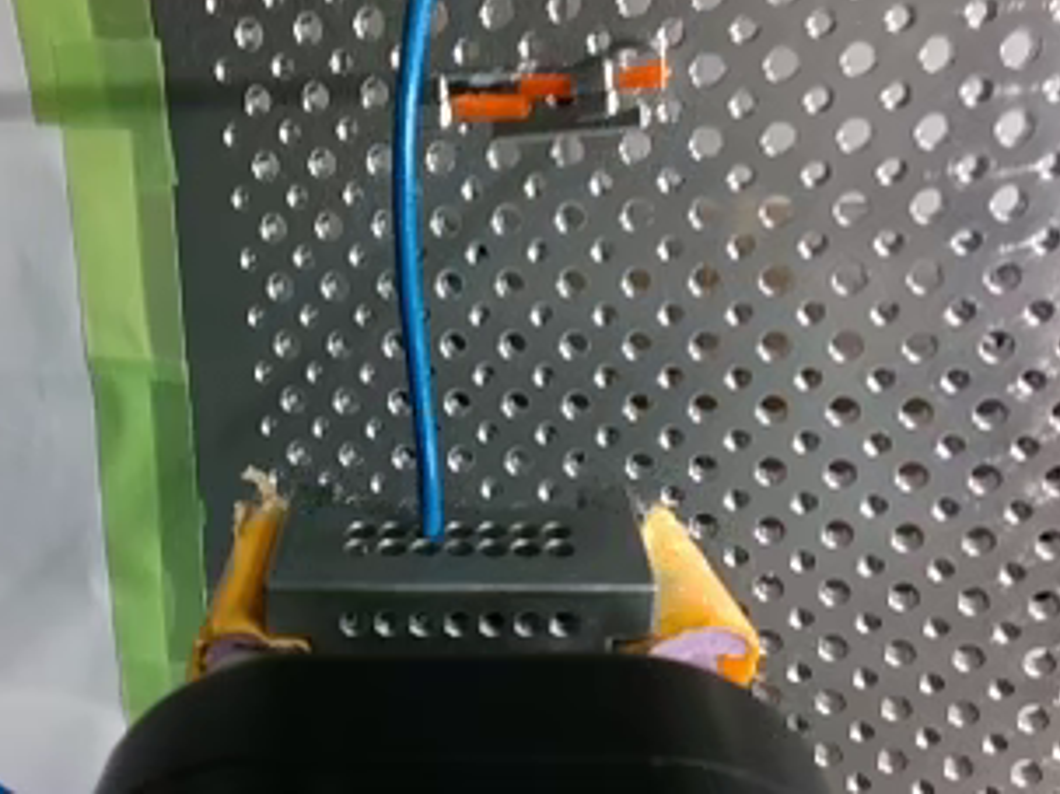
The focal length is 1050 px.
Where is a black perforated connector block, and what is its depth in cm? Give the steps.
Location: (533, 582)
Edge pixels: (271, 573), (648, 573)
Apparent size = 648 − 271 = 377 px
Actual size ≈ 4.0 cm
Depth = focal length × actual size / apparent size = 1050 × 4.0 / 377 = 11.1 cm
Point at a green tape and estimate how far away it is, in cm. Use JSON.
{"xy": [96, 68], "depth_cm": 35.1}
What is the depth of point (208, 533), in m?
0.40
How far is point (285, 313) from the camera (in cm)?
36.0
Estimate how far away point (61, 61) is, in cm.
35.4
